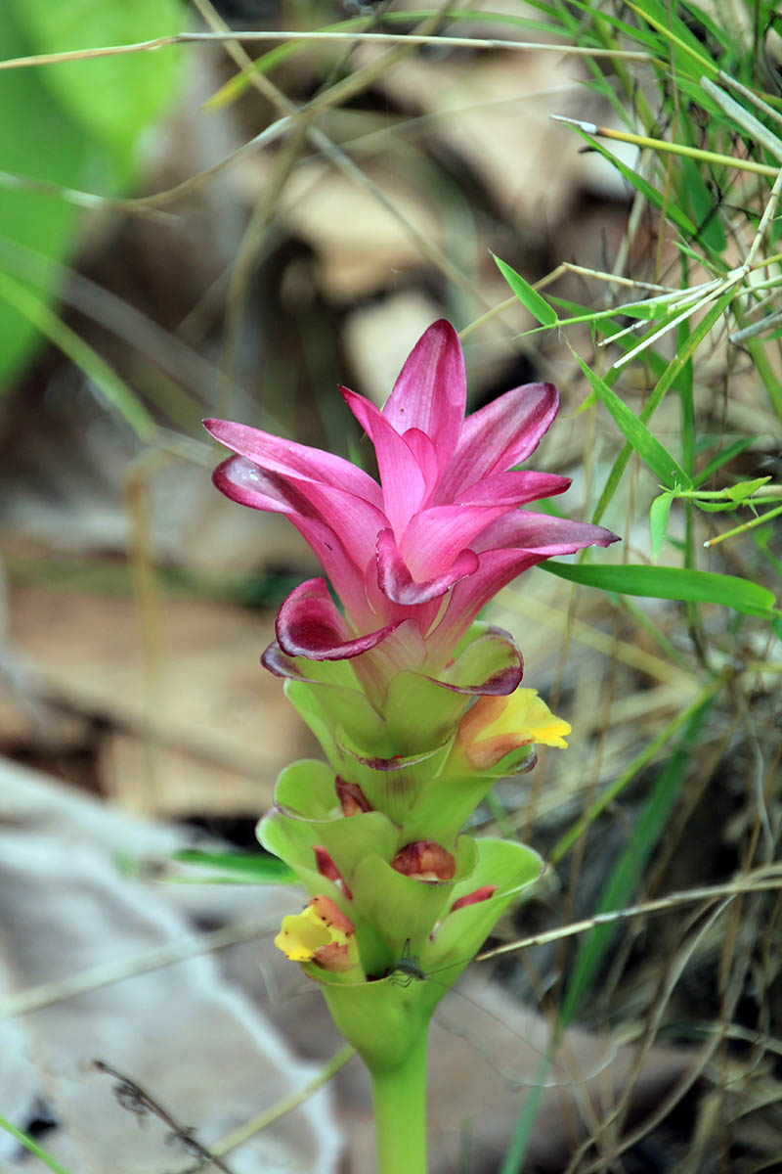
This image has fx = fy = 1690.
the depth at the curved pink petal at (x=511, y=564)? 36.1 cm.
How far off is the bamboo-like leaf at (x=638, y=433) from whoever took this picture? 37.8 cm.
What's the depth to the magenta bract crown? 36.2 cm.
Does the spot at (x=137, y=991) sit beyond the 80 cm mark from the camera? True or false? False.
How far back from the lens is the yellow flower at (x=505, y=728)? 37.4 cm.
Next, the distance between the curved pink petal at (x=511, y=564) and the magenta bract crown at (x=412, y=510). 2.4 cm.
Please tell me the depth of the spot at (x=482, y=725) as seen from the camera. 37.5 cm.
